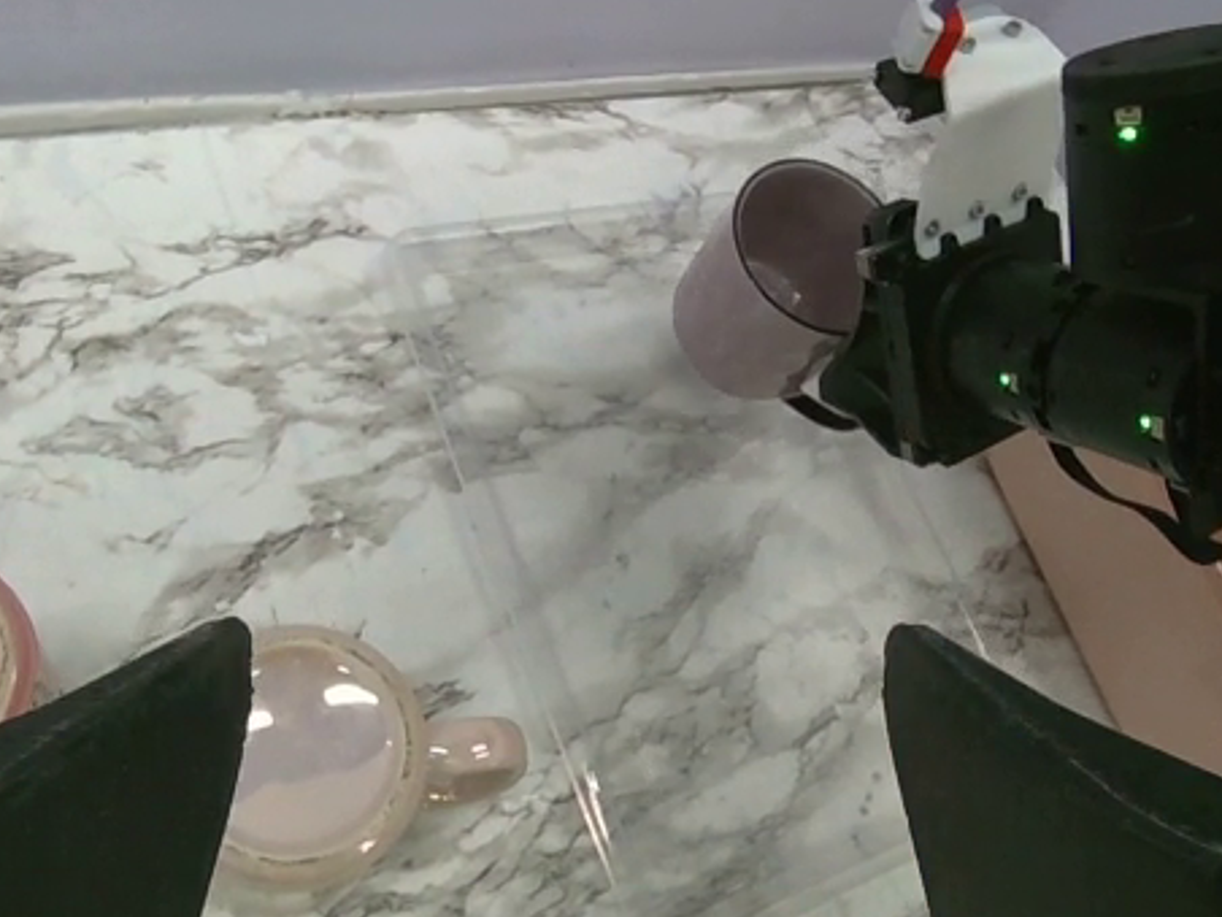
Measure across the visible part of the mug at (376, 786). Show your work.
Actual size ≈ 6.5 cm
Endpoints: (364, 871), (395, 668)
Apparent size = √((395 - 364)² + (871 - 668)²) = 205 px
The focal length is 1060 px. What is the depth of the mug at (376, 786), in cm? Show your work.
Distance from the camera = focal length × actual size / apparent size = 1060 × 6.5 / 205 = 33.6 cm
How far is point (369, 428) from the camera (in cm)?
51.3
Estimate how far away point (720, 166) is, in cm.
66.6
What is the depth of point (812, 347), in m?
0.481
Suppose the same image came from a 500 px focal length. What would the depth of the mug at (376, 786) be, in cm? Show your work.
Distance from the camera = focal length × actual size / apparent size = 500 × 6.5 / 205 = 15.9 cm
